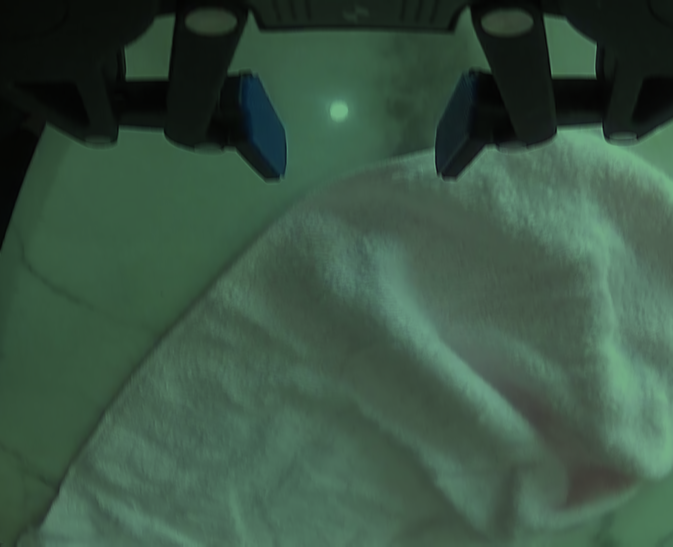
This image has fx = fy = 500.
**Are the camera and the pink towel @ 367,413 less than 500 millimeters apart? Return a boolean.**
true

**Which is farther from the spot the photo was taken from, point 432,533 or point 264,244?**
Point 432,533.

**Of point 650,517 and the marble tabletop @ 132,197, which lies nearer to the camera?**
The marble tabletop @ 132,197 is closer.

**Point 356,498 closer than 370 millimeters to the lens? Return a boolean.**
true

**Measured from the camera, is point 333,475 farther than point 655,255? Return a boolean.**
true

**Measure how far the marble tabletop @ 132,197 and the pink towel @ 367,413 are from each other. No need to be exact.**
I get 142 millimeters.

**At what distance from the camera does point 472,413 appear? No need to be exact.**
Somewhere near 223 millimeters.

